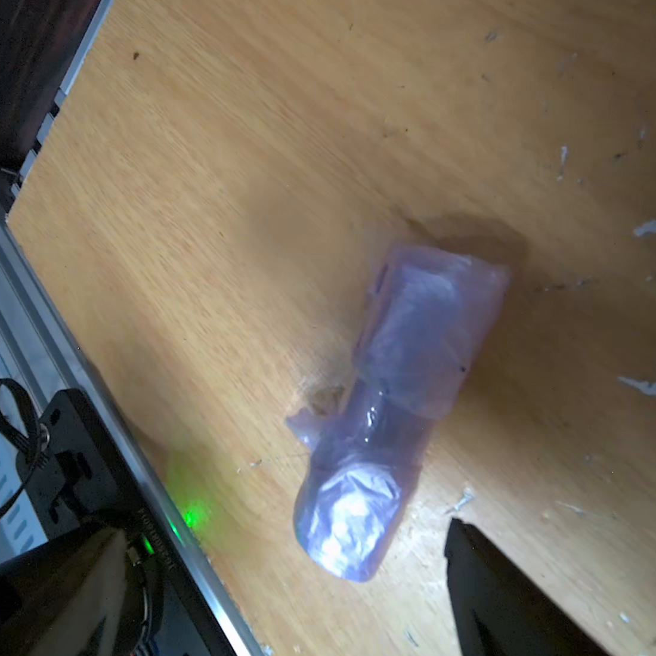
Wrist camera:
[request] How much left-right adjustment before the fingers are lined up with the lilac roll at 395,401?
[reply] 3.8 cm right
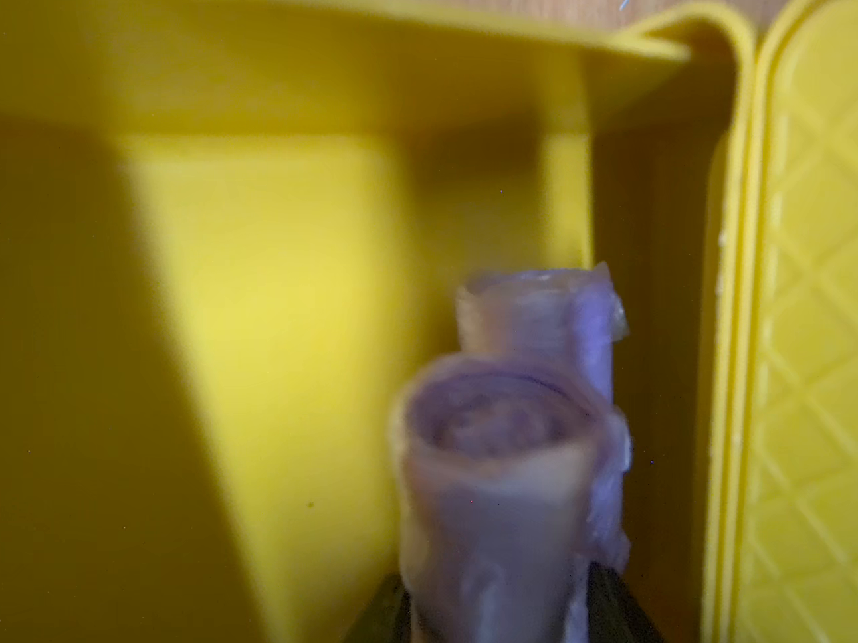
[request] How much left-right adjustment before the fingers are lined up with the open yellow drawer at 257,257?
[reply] 4.8 cm left
